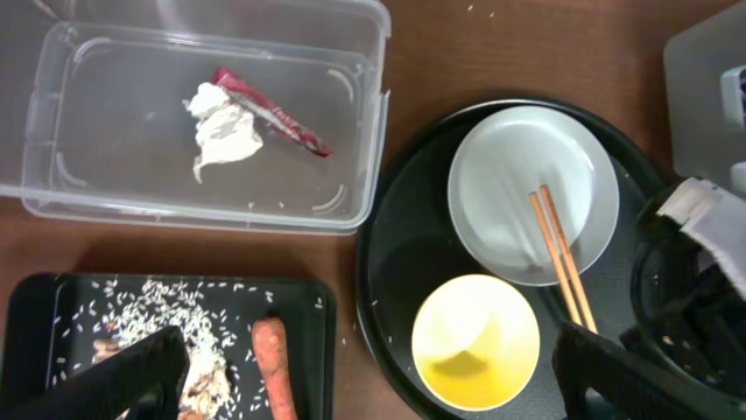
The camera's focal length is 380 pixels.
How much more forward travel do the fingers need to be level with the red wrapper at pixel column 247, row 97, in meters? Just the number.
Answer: 0.29
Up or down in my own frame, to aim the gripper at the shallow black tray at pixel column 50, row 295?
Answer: down
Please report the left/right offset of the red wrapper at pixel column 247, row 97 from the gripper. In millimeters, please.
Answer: left by 118
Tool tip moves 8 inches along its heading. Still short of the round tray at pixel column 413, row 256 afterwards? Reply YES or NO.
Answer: YES.
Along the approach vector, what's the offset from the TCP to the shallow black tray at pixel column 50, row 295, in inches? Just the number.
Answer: 8
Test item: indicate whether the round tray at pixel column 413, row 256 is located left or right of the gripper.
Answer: right
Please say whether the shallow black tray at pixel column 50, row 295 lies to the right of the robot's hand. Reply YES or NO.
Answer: NO.
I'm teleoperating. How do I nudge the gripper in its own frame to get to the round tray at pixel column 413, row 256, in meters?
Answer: right by 0.04, then down by 0.14, then forward by 0.26
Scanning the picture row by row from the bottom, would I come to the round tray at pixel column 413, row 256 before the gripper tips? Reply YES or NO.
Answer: NO.
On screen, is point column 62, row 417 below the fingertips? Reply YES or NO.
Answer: YES.
